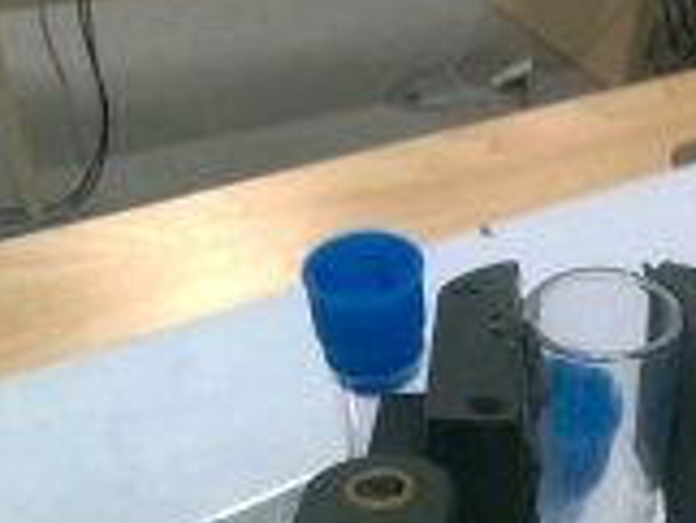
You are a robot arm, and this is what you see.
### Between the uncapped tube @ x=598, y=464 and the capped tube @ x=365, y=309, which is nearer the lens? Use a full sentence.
When the capped tube @ x=365, y=309 and the uncapped tube @ x=598, y=464 are compared by distance to the camera, the closer is the uncapped tube.

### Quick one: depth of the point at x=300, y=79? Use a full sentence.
The depth at the point at x=300, y=79 is 77 inches.

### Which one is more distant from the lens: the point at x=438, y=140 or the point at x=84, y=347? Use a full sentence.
Between the point at x=438, y=140 and the point at x=84, y=347, the one lying at greater depth is the point at x=438, y=140.

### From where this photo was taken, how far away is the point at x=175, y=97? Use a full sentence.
The picture puts the point at x=175, y=97 at a depth of 74 inches.

